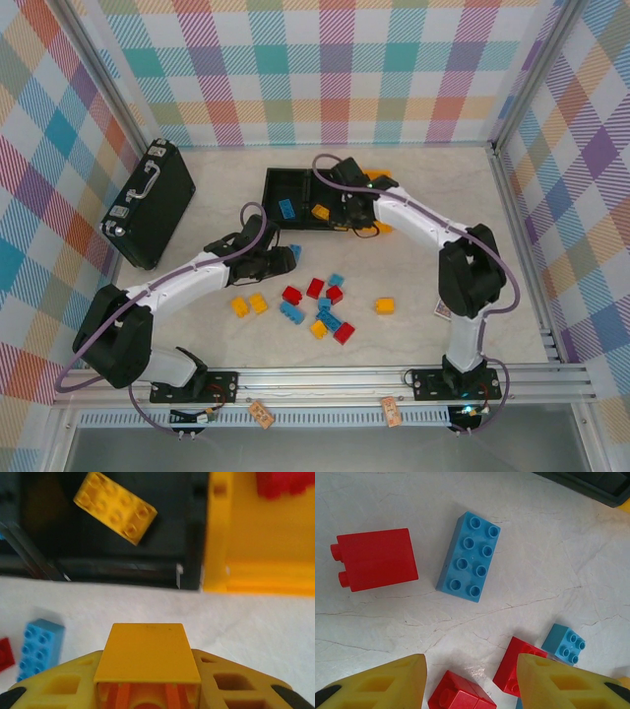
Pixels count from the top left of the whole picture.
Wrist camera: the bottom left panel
3D dist the yellow-orange bin @ (247, 545) to the yellow brick @ (115, 506) (cm)	10.9
the yellow brick @ (115, 506) est. width (cm)	3.2
the yellow brick @ (115, 506) longest visible dimension (cm)	6.4
nearer to lens (the yellow brick @ (115, 506) / the yellow-orange lego brick @ (147, 649))	yellow-orange lego brick
